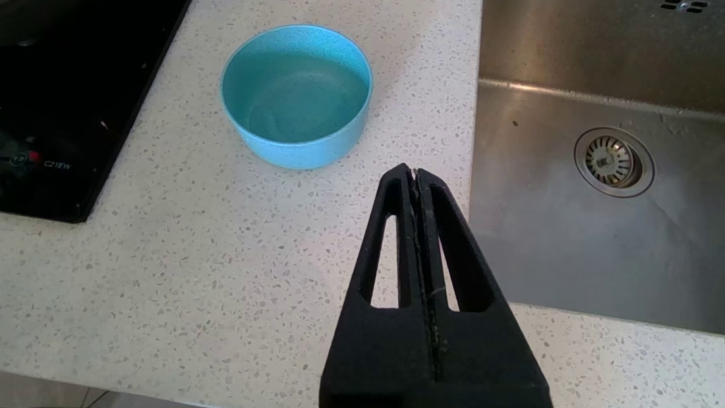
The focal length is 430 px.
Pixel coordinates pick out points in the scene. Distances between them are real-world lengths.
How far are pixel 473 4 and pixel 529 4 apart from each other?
0.272ft

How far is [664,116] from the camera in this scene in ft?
1.82

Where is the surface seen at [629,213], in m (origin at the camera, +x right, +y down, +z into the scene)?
(0.318, 0.012, 0.493)

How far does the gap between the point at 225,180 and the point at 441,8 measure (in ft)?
0.94

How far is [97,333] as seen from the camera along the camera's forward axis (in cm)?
31.2

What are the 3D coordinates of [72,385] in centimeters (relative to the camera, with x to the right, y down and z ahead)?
(-20.4, 12.8, 30.1)

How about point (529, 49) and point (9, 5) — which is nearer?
point (9, 5)

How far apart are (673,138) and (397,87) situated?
403 millimetres

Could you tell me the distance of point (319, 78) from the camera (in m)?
0.39

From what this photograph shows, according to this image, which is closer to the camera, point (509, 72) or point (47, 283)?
point (47, 283)

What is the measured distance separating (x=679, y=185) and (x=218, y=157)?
1.767 feet

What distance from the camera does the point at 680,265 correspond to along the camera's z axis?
0.46 m

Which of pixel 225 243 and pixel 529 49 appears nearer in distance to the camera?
pixel 225 243

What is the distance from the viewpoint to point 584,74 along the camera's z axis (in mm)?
540

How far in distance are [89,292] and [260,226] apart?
13.5cm

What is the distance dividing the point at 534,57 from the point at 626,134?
0.528ft

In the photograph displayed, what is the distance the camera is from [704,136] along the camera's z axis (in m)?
0.54

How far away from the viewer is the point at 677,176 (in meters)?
0.52

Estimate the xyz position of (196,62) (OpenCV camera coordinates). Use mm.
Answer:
(-162, -138, 415)

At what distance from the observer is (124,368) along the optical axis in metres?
0.30

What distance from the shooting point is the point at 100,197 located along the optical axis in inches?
13.98
